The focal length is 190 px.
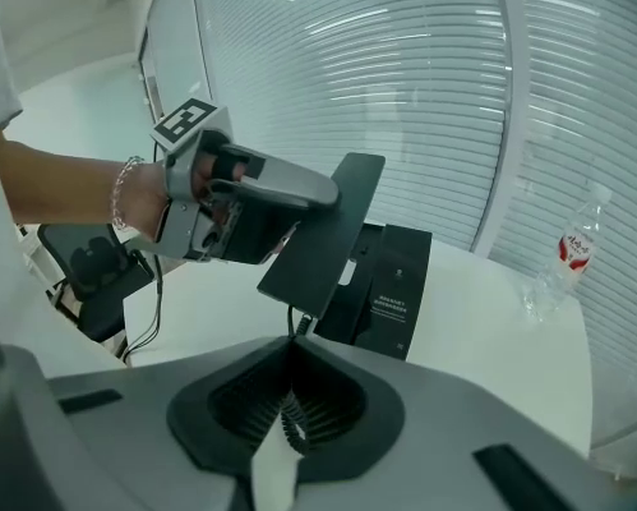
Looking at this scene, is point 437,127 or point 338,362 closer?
point 338,362

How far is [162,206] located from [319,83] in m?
0.494

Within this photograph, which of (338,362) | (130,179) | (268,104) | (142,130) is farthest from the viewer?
(142,130)

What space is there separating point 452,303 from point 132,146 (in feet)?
10.385

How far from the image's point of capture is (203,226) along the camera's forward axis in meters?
0.144

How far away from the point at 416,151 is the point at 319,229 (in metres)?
0.371

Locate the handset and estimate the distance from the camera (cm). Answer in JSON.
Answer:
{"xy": [324, 231], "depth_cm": 14.8}

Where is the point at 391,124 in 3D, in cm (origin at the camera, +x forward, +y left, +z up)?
(36.7, -16.8, 28.7)

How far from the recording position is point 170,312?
0.284 meters

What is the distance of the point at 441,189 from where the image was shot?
38.2cm

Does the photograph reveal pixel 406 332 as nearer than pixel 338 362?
No

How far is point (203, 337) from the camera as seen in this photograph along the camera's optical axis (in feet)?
0.832

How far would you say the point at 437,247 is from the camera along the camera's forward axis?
393 mm

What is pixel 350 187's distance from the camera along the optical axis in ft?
0.533

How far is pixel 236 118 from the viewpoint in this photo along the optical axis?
0.643 m

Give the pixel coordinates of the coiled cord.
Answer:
(295,414)

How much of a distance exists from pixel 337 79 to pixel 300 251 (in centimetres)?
47.7

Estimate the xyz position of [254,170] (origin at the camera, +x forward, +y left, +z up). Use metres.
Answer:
(0.135, 0.048, 0.065)

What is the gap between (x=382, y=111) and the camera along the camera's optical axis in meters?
0.360
